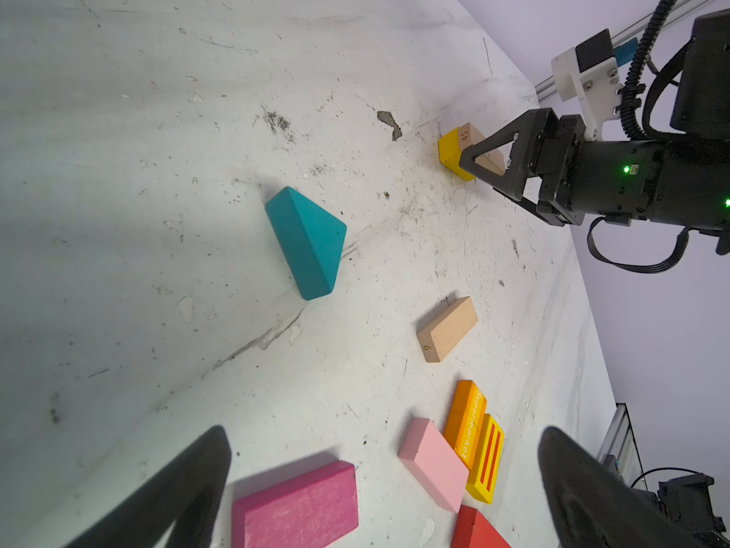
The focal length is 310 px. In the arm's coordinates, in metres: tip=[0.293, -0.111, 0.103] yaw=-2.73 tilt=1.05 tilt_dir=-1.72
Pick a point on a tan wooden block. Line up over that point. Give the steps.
Tan wooden block: pixel (439, 337)
Where the gripper would land: (262, 428)
Offset right in the image ~ 0.132 m
Offset up in the image ~ 0.055 m
Image right, in the arm's axes = (cos(yaw), sin(yaw)) = (cos(-2.73), sin(-2.73)) = (-0.916, -0.400)
Image up, in the arm's axes = (-sin(yaw), cos(yaw)) = (0.400, -0.916)
Move = offset right * image right + offset up * image up = 0.132 * (-0.916, -0.400) + 0.055 * (0.400, -0.916) = (-0.099, -0.103) m
New position = tip + move = (0.293, -0.111) + (-0.099, -0.103) = (0.194, -0.214) m
Distance to move = sqrt((-0.099)**2 + (-0.103)**2) = 0.143 m
Lined up already (within 0.02 m)? 0.143 >= 0.02, so no
